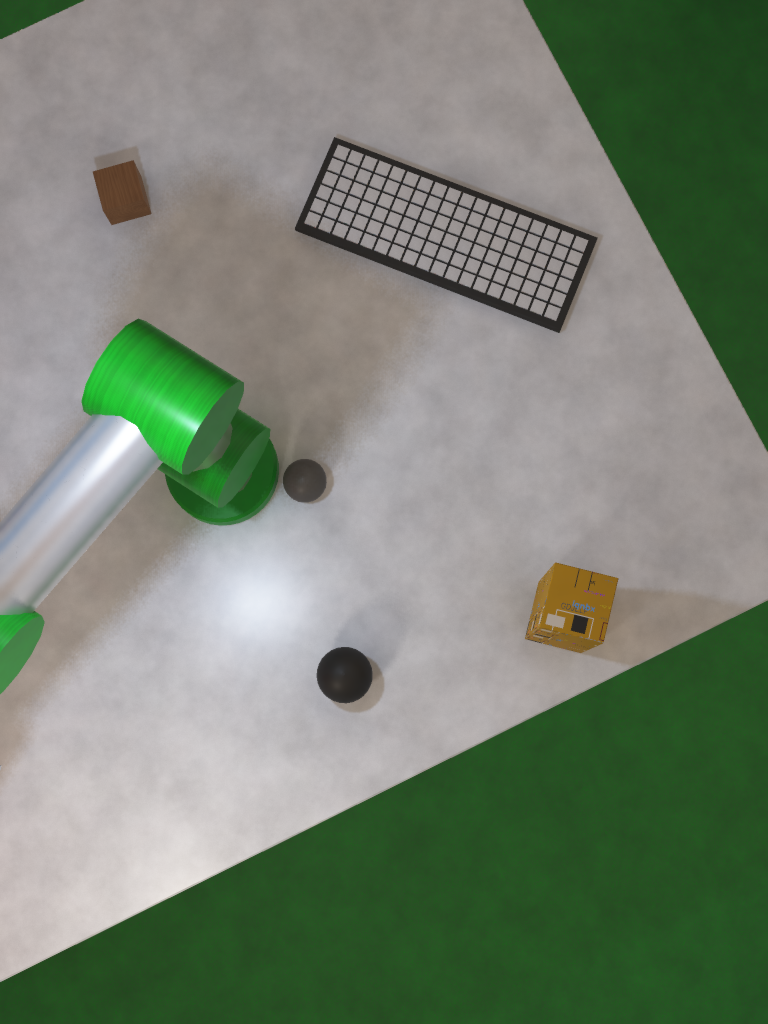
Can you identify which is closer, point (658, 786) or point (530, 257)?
point (530, 257)

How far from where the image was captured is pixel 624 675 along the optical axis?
260.3 cm

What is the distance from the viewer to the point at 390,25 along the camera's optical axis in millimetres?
1871

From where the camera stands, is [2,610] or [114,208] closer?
[2,610]

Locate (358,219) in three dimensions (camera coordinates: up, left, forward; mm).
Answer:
(367, 32, 1815)

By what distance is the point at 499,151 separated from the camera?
184.2 centimetres

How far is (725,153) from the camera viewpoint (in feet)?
9.000

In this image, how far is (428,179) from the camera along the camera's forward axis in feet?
5.975

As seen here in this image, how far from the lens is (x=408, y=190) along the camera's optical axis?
182.0 centimetres

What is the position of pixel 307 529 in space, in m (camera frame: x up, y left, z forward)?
(-0.022, 0.094, 1.776)

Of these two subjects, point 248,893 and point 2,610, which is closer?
point 2,610

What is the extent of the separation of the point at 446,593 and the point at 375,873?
970mm

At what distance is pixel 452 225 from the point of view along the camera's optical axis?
5.944 feet

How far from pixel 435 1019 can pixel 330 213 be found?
4.769 ft

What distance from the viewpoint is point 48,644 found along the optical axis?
1762 mm

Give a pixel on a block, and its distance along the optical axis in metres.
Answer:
[122,192], 1.789 metres

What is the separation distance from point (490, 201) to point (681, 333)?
291 millimetres

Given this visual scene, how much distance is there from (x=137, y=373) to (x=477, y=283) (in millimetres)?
608
